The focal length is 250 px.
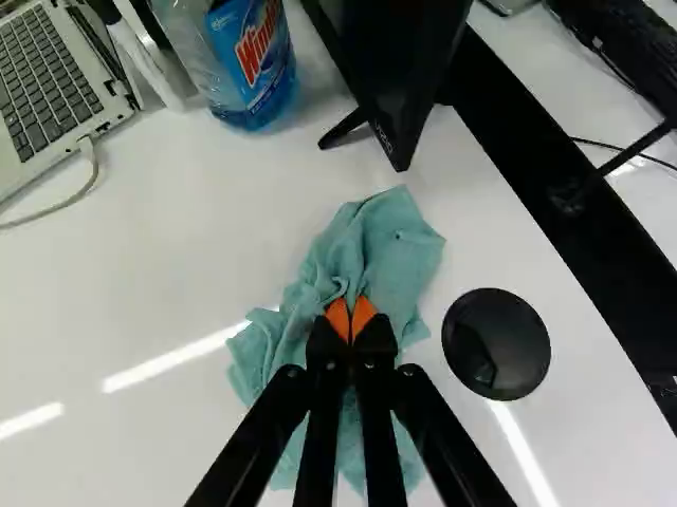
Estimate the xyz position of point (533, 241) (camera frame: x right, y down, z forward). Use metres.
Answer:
(0.174, -0.021, 0.238)

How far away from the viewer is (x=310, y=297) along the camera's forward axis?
0.617 ft

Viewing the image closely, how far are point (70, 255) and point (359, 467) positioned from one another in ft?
1.040

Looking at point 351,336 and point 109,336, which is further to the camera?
point 109,336

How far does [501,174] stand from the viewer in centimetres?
25.9

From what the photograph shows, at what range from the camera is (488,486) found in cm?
7.9

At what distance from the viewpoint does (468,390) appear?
0.204m

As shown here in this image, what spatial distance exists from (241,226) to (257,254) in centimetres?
3.3

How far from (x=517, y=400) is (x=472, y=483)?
160 mm

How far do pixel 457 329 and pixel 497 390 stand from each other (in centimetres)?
5.5

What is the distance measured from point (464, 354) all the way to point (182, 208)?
0.965 feet

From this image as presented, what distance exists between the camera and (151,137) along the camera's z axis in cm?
27.3

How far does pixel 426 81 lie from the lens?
0.139 meters

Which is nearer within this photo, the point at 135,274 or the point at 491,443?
the point at 491,443

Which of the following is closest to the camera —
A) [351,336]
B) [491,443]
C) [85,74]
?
[351,336]

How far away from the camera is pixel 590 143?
0.261 m

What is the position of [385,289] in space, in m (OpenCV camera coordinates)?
(0.028, 0.021, 0.196)

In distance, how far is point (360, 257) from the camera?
0.203 m

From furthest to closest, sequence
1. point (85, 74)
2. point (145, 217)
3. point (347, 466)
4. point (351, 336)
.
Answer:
point (85, 74)
point (145, 217)
point (347, 466)
point (351, 336)

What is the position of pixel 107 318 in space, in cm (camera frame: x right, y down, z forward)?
(-21.4, 4.9, 22.0)

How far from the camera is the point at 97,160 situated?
264 millimetres

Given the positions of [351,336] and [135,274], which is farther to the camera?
[135,274]

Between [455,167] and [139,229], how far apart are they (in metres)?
0.321
